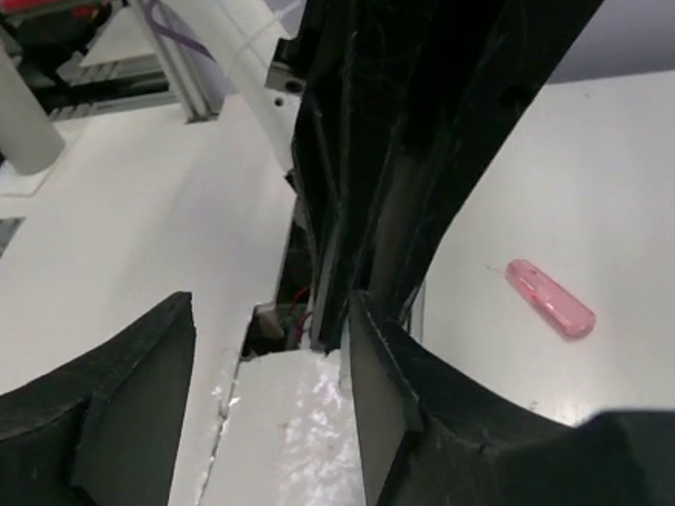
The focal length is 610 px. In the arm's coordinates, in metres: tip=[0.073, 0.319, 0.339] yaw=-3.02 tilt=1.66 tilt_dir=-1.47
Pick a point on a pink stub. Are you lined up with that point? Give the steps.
Pink stub: at (558, 305)
Where the gripper would land if lowered vertically: below the image
Error right in the image ≈ 0.140 m
Error up in the image ≈ 0.207 m
Image right, in the arm's axes = (cos(yaw), sin(yaw)) = (cos(-3.02), sin(-3.02)) = (-0.993, -0.121)
Image up, in the arm's axes = (-sin(yaw), cos(yaw)) = (0.121, -0.993)
Move = error right · image right + error up · image up = 0.140 · (-0.993, -0.121) + 0.207 · (0.121, -0.993) = (-0.114, -0.222) m
New position = tip + move = (0.073, 0.319) + (-0.114, -0.222) = (-0.041, 0.097) m
Distance to move = √((-0.114)² + (-0.222)²) = 0.250 m
Lined up (within 0.02 m)? 0.250 ≥ 0.02, so no
